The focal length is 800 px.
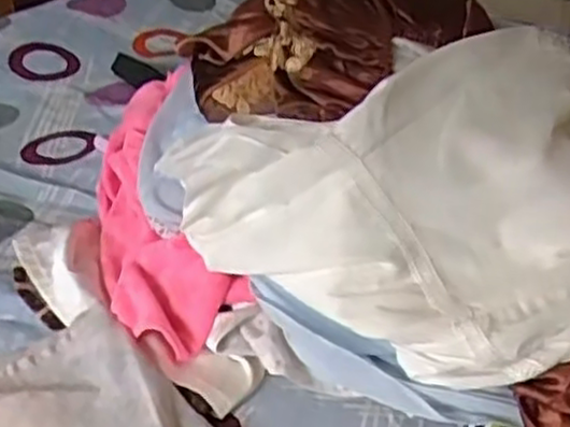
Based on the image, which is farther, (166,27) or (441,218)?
(166,27)

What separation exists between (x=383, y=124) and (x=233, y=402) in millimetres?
253

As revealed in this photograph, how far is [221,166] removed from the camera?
2.155 ft

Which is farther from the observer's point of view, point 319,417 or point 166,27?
point 166,27

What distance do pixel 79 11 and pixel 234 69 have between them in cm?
60.1

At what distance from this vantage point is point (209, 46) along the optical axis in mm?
754

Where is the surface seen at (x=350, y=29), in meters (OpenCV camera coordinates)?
(0.057, -0.161, 0.692)

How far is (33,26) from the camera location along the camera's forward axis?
4.052 ft

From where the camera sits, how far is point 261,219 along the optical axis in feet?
2.169

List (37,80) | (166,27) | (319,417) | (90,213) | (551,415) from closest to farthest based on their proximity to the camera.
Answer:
1. (551,415)
2. (319,417)
3. (90,213)
4. (37,80)
5. (166,27)

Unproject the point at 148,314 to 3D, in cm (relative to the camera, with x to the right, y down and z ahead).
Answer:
(-11.5, 8.5, 69.4)

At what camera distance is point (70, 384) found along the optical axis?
67.7cm

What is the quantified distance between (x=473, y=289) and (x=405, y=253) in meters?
0.061

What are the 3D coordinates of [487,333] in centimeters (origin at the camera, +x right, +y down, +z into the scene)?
(15.2, 9.0, 60.1)

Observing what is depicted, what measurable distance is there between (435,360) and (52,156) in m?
0.576

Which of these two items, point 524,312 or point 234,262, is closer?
point 524,312

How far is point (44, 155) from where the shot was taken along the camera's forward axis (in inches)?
39.04

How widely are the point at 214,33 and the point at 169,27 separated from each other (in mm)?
530

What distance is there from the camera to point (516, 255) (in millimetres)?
656

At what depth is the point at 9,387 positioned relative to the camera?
0.682 m

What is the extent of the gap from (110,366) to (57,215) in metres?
0.263

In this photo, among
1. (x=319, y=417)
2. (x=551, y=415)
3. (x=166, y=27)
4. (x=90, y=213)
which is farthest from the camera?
(x=166, y=27)

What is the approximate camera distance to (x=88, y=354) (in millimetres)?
689
